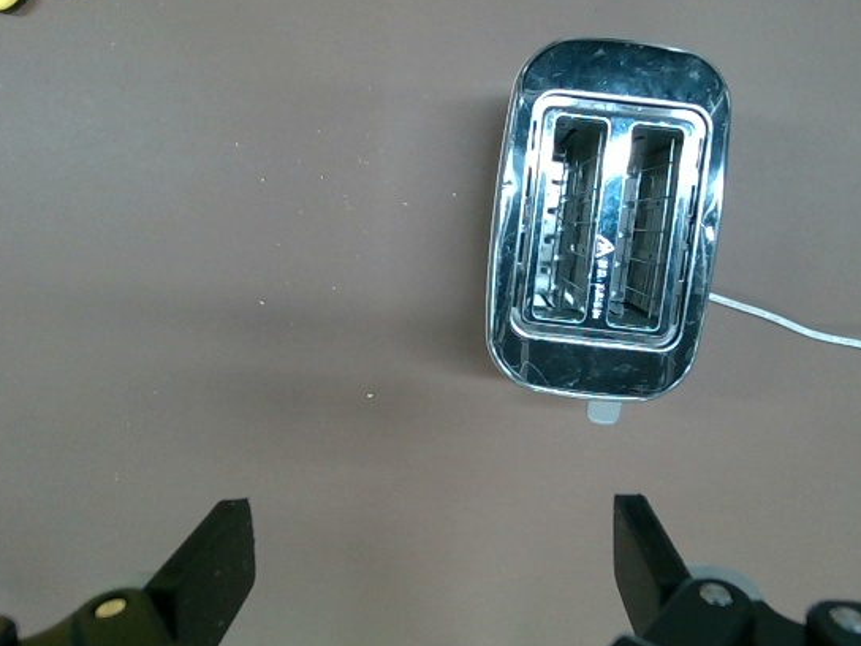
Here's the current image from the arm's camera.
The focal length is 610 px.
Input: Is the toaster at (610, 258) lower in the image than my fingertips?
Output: no
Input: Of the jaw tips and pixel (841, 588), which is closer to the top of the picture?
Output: the jaw tips
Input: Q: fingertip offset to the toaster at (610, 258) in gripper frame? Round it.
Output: 11 cm right, 5 cm up, 27 cm forward
